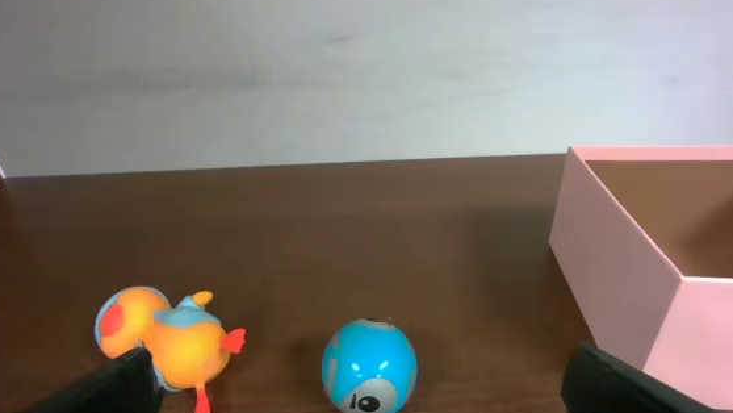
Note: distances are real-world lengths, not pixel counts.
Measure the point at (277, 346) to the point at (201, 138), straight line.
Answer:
About 15.2 inches
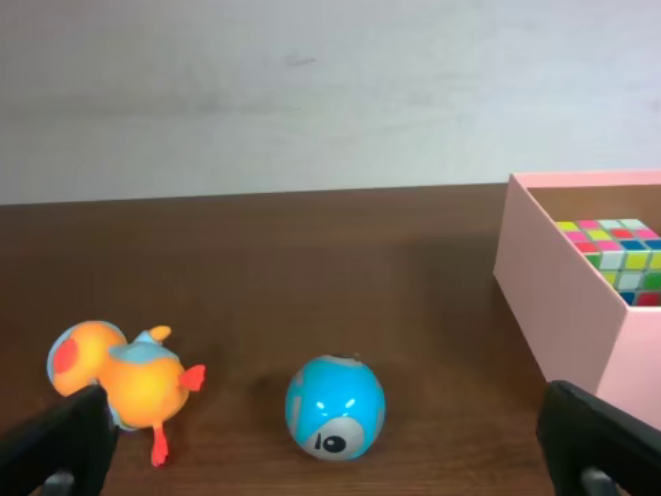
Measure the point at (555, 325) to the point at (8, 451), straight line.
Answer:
About 12.1 inches
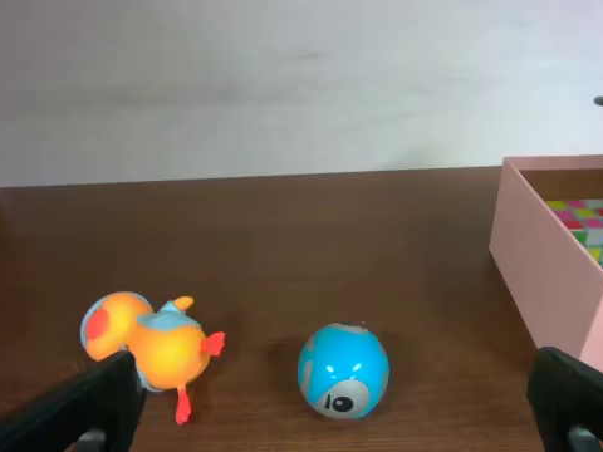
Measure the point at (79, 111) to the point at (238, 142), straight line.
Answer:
About 8.9 inches
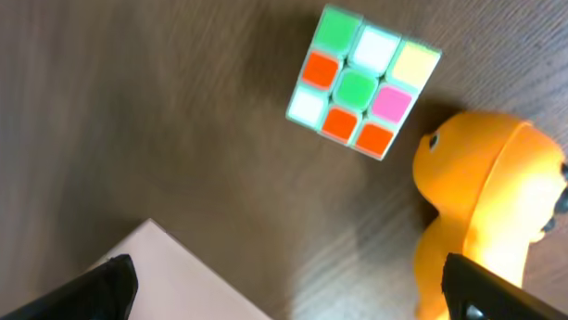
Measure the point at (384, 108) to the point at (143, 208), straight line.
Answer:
About 9.8 inches
